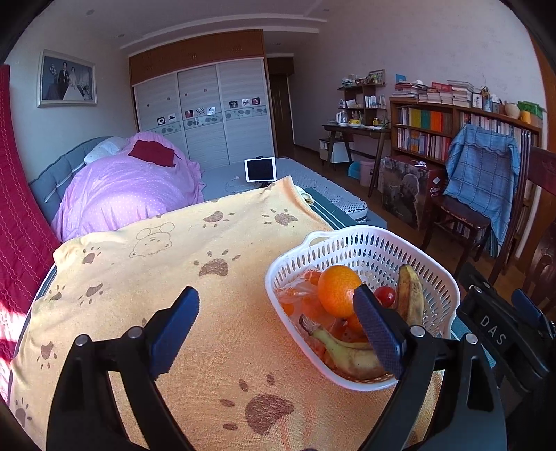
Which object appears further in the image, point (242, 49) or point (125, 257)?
point (242, 49)

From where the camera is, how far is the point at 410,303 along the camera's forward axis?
150 mm

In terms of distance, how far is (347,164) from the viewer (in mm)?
3280

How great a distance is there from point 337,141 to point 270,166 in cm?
209.9

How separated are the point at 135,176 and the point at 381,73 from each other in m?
2.793

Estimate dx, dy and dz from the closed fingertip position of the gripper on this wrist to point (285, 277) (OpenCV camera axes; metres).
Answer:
(0.010, 0.016, 0.087)

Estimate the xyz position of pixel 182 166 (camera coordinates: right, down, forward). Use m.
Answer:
(-0.843, -0.563, 1.737)

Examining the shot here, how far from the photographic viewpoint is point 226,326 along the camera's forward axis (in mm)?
227

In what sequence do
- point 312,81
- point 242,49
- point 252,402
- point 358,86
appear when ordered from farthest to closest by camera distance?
point 312,81
point 242,49
point 358,86
point 252,402

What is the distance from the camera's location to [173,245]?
0.372m

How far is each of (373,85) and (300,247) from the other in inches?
114.01

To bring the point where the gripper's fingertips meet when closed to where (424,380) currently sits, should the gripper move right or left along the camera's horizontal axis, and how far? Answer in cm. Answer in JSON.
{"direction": "right", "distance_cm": 4.5}

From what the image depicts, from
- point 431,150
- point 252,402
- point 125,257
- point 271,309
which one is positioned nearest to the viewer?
point 252,402

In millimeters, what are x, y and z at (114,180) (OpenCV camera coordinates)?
(-902, -273, 925)

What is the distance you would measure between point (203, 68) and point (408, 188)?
3553 mm

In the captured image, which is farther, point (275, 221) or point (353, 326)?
point (275, 221)

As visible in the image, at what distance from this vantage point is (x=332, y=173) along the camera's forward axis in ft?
10.059

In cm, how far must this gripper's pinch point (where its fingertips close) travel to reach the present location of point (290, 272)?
9.5

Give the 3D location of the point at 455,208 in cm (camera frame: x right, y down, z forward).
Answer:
(110.0, -12.6, 96.3)

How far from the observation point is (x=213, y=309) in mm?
247

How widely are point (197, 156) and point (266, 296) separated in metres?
3.719

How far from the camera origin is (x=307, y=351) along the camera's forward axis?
0.129 m

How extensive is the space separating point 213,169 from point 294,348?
2.481 meters

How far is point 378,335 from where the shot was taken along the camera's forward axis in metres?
0.075

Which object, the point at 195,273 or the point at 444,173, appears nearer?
the point at 195,273

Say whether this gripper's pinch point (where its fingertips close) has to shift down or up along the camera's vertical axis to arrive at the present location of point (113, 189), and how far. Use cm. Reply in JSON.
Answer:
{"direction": "up", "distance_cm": 24.1}

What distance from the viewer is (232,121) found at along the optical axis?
332.0 cm
